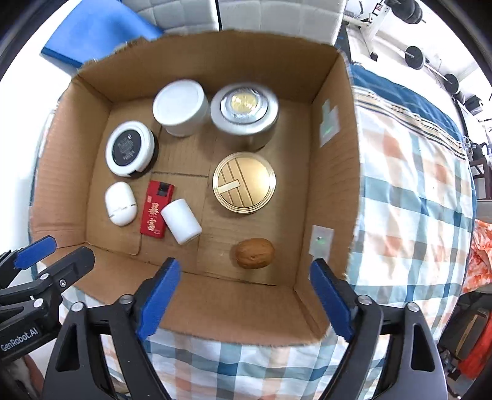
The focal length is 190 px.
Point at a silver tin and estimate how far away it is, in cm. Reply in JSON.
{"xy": [244, 107], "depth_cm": 16.1}
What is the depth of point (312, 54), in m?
0.129
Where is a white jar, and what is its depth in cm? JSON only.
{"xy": [180, 106], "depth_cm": 18.7}
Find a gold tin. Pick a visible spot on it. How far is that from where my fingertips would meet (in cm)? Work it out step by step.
Where the fingertips would meet: pixel (245, 261), depth ≈ 12.9 cm
Gold tin: pixel (243, 182), depth ≈ 18.6 cm
Forward = object depth − fingertip depth = 18.6 − 12.9 = 5.7 cm
Right of the fingertips ≈ -0.2 cm
Down from the fingertips ≈ -6.3 cm
Total distance = √(forward² + right² + down²) = √(5.7² + (-0.2)² + (-6.3)²) = 8.5 cm
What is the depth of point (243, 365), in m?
0.208
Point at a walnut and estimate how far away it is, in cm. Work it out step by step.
Position in the image: (255, 249)
Edges: (235, 253), (274, 253)
Size in pixels = 274 − 235 = 39 px
Physical size ≈ 4.0 cm
Distance from the camera = focal length × physical size ÷ size in pixels = 190 × 4.0 ÷ 39 = 19.5 cm
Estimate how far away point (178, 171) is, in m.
0.223
